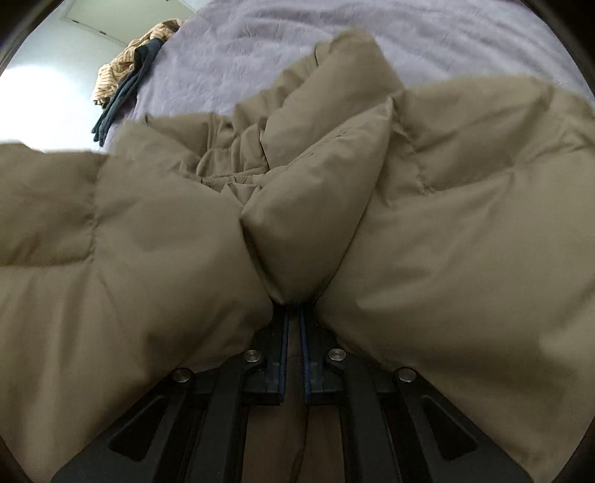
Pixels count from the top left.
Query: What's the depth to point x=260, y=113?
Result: Around 0.169 m.
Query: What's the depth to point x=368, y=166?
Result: Around 0.087 m.
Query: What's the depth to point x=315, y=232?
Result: Around 0.090 m.
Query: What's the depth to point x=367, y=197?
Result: Around 0.093 m.
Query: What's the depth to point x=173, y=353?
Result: Around 0.069 m.
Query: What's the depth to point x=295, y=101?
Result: Around 0.135 m.
